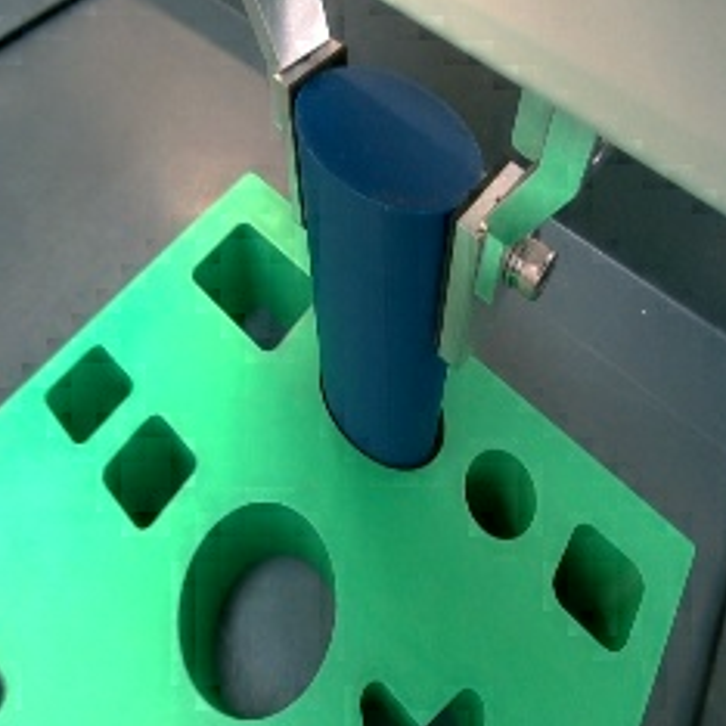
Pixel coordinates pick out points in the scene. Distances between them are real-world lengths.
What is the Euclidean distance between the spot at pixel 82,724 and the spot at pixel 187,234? approx. 0.153 m
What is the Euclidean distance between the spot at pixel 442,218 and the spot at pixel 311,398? approx. 0.094 m
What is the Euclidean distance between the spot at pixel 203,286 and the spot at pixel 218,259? approx. 0.012 m
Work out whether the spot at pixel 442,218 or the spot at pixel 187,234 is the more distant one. the spot at pixel 187,234
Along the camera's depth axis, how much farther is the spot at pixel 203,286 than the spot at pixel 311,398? approx. 0.036 m
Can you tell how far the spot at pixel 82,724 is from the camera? approx. 0.145 m
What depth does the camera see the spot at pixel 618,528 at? approx. 0.174 m
